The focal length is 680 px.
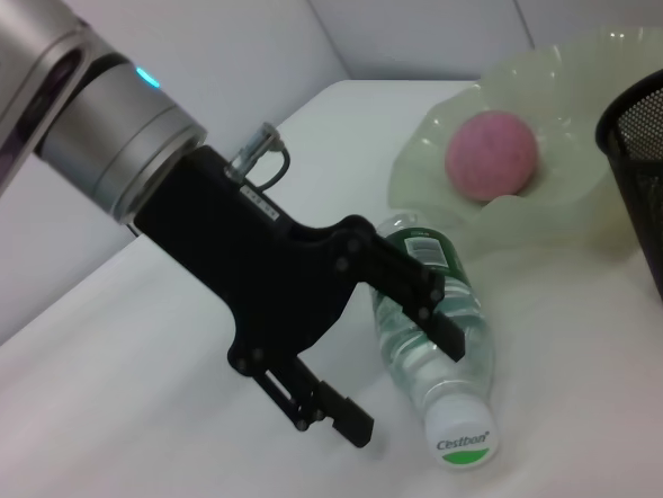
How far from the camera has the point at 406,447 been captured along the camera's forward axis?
0.368 m

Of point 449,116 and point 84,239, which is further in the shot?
point 84,239

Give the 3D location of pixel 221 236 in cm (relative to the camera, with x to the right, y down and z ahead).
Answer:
(-4.7, -0.6, 29.1)

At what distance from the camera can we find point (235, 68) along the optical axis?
878 mm

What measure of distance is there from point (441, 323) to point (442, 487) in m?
0.087

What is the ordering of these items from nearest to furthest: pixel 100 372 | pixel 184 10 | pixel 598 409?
pixel 598 409 < pixel 100 372 < pixel 184 10

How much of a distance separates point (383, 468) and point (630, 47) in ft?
1.100

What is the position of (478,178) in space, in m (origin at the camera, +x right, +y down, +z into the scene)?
(0.104, -0.050, 0.478)

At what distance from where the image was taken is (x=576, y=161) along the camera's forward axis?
1.593 feet

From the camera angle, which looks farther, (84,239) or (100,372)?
(84,239)

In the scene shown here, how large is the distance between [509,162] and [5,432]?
500 millimetres

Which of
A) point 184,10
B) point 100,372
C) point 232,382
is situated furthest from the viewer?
point 184,10

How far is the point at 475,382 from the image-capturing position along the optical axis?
328 millimetres

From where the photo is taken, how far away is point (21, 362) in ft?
2.409

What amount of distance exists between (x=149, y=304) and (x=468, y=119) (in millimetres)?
368

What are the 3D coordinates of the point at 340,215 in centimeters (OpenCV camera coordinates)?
(0.8, -3.0, 61.8)

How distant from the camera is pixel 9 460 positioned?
1.916ft

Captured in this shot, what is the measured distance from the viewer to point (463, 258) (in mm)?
473

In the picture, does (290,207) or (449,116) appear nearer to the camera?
(449,116)

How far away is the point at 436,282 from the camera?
0.975 ft

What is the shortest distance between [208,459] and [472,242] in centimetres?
23.0

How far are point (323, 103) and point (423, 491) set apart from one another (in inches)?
25.10

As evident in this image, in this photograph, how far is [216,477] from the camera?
1.413ft
